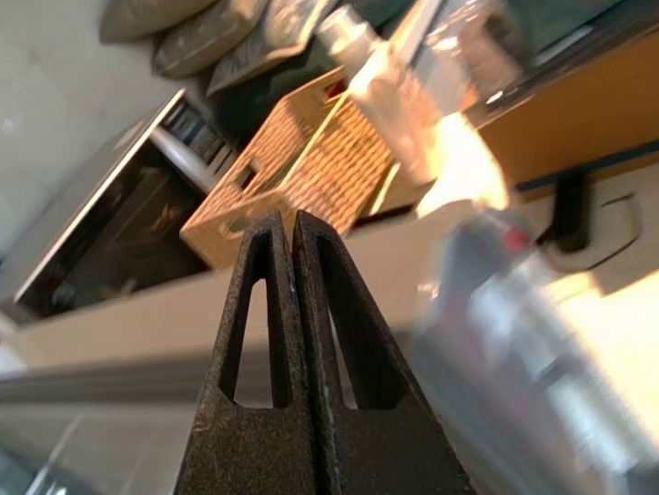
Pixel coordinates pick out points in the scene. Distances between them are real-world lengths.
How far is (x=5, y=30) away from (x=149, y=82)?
0.399m

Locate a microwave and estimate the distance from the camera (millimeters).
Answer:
(110, 229), 999 millimeters

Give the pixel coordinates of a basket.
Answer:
(302, 166)

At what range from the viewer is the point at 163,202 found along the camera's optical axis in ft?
3.498

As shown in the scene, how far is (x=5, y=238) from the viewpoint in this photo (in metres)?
1.273

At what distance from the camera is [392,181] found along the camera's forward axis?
3.106ft

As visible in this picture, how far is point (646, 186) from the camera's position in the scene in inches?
25.61

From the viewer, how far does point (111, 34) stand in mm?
1541

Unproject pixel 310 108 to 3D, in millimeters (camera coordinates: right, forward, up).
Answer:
(-41, 1160, 273)

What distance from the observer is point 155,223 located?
3.463ft

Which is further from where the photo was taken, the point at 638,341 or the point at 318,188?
the point at 318,188

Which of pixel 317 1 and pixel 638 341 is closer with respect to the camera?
pixel 638 341

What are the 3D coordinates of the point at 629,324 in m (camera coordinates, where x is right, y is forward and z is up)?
(0.257, 0.555, -0.067)

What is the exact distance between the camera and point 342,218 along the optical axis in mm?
915

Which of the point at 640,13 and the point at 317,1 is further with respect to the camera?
the point at 317,1

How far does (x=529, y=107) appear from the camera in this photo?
63.9 cm

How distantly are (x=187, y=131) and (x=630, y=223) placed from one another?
772mm

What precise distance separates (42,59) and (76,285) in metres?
0.750

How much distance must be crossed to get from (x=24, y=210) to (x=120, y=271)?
0.480 meters
